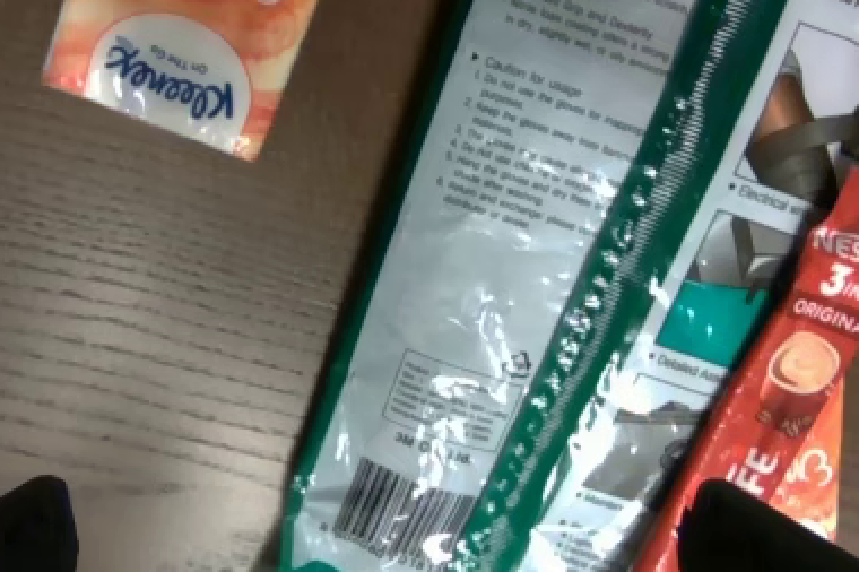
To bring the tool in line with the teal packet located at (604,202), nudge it right.
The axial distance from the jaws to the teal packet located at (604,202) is 10.3 centimeters.
